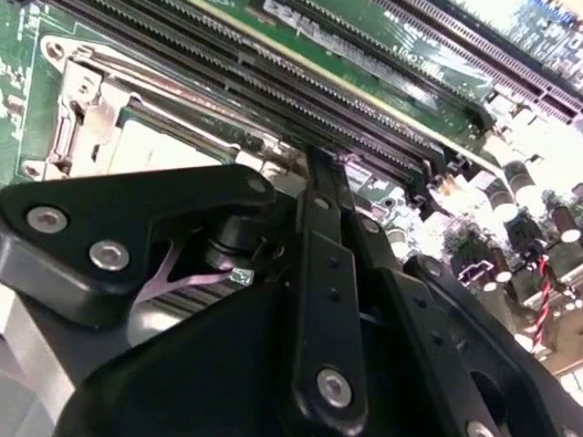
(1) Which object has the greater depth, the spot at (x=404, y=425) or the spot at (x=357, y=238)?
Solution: The spot at (x=357, y=238)
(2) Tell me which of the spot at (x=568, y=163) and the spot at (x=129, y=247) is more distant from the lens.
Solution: The spot at (x=568, y=163)
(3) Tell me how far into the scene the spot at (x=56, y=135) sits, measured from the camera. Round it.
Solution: 6in
